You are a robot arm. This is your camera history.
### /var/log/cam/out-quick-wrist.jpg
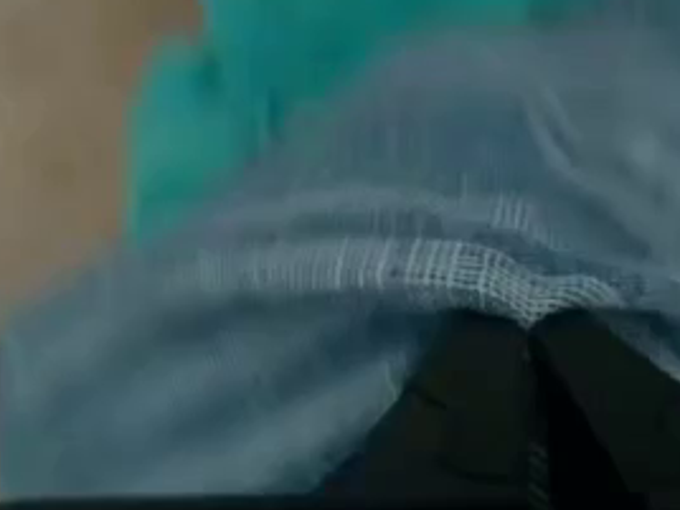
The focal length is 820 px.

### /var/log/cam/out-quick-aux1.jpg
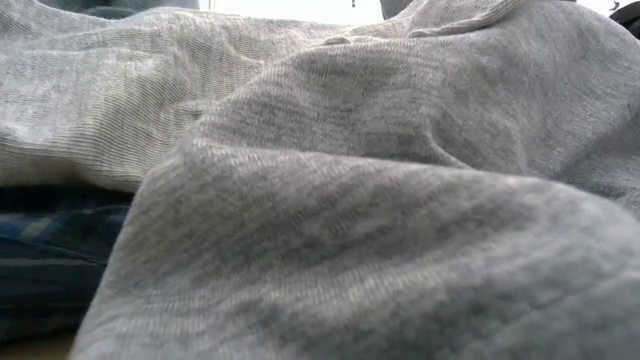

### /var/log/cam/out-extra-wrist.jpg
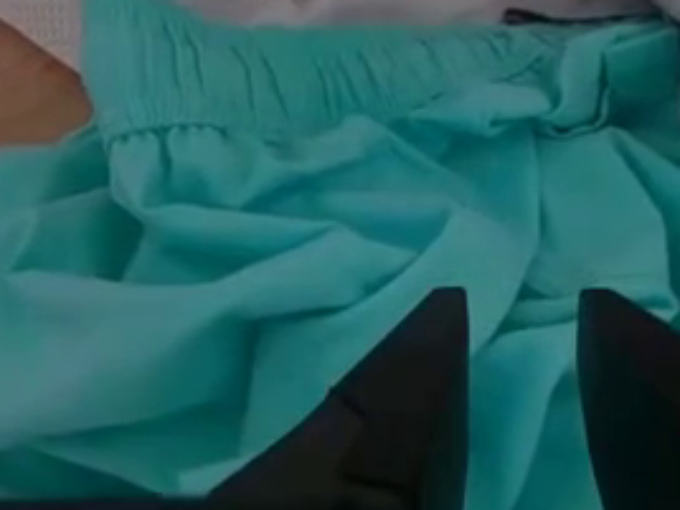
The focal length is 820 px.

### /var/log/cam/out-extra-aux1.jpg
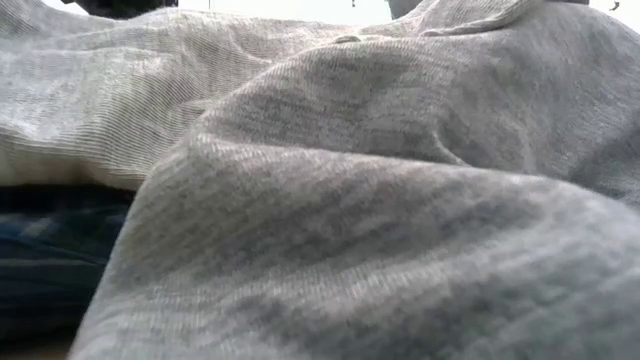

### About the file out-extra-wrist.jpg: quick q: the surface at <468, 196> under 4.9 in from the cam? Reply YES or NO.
NO.

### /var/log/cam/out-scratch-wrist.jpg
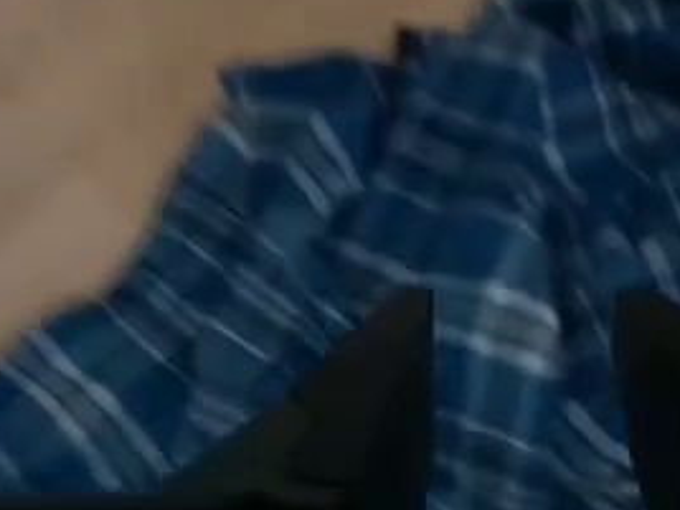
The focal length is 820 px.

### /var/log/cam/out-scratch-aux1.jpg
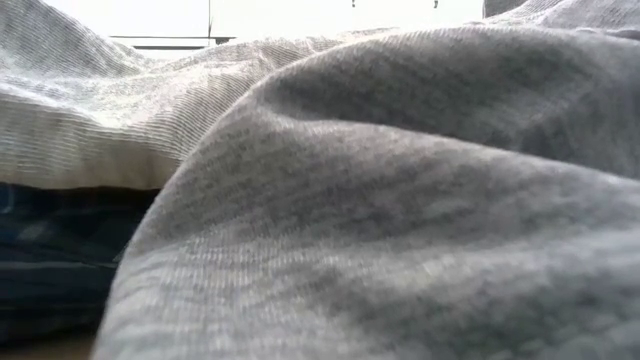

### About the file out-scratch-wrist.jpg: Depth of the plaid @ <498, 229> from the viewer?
10.9 in.

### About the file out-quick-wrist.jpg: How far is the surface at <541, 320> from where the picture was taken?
3.7 in.

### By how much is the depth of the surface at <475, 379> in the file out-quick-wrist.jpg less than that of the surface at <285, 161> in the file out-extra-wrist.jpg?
6.2 in.

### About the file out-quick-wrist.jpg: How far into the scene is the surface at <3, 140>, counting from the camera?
14.9 in.

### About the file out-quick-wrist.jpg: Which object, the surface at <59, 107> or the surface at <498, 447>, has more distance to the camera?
The surface at <59, 107>.

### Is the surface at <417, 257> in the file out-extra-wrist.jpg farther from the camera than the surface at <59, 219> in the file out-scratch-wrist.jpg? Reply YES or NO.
NO.

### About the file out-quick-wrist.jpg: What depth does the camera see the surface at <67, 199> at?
14.9 in.

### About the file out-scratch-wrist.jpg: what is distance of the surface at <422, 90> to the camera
12.4 in.

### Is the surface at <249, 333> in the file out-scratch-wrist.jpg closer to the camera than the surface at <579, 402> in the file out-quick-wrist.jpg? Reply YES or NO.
NO.

